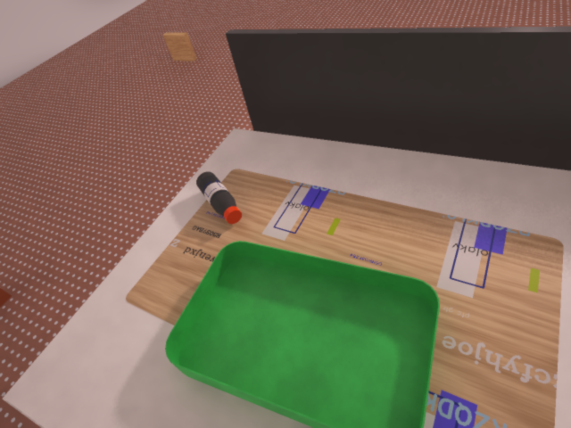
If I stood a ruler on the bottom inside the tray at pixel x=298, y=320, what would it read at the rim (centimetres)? 4 centimeters
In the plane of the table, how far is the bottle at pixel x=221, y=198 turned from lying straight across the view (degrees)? 58 deg
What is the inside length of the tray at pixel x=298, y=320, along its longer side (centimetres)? 32 centimeters
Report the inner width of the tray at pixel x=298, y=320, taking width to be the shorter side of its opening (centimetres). 20 centimeters
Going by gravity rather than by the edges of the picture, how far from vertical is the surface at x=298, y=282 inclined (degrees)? 90 deg
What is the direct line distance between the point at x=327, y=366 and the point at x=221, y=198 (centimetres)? 34 centimeters
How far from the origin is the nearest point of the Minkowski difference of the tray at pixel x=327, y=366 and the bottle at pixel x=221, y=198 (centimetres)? 7 centimeters
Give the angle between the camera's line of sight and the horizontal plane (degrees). 46 deg
